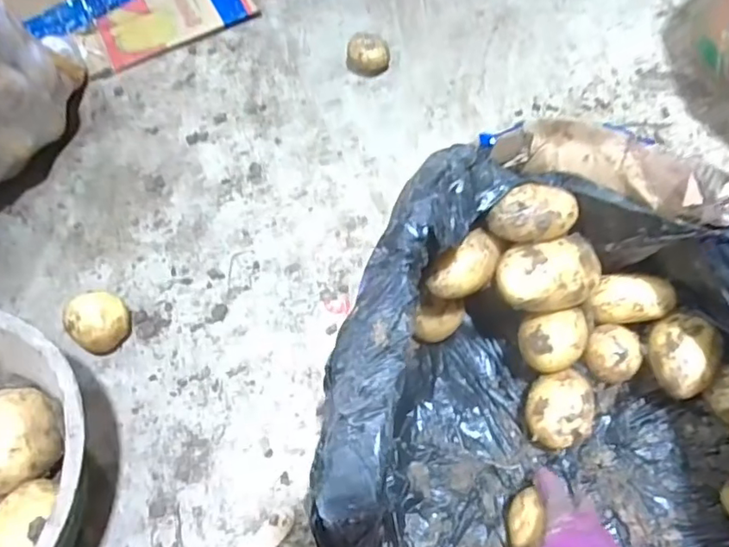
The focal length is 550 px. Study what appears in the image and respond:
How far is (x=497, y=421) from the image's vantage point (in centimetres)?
59.1

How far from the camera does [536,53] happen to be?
0.869m

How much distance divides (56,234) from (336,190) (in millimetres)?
386

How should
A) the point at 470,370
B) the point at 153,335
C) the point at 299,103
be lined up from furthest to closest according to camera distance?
the point at 299,103 → the point at 153,335 → the point at 470,370

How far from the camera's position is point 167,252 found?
2.466ft

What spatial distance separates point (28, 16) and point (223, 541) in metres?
0.891

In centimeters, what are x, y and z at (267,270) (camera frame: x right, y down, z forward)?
(-12.5, -0.4, 72.7)

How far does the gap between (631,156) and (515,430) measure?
302 mm

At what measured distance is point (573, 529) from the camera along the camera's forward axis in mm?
450

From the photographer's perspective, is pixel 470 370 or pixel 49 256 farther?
pixel 49 256

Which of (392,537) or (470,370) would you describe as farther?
(470,370)

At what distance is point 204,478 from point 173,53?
2.207 feet

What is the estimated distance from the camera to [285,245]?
2.432ft

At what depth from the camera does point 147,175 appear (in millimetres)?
818

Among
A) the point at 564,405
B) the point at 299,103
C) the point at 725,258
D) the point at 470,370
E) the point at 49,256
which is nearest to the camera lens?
the point at 725,258

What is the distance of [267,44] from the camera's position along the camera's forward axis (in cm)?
92.1

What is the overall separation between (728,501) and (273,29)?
910 mm

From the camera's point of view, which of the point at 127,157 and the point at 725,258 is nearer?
the point at 725,258

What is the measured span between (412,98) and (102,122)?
1.551 feet

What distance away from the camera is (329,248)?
73.2cm

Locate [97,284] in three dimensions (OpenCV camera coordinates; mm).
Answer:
(-344, 14, 742)

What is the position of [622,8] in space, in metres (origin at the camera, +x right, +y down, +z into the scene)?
(0.435, -0.447, 0.905)

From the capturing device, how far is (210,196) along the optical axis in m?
0.791
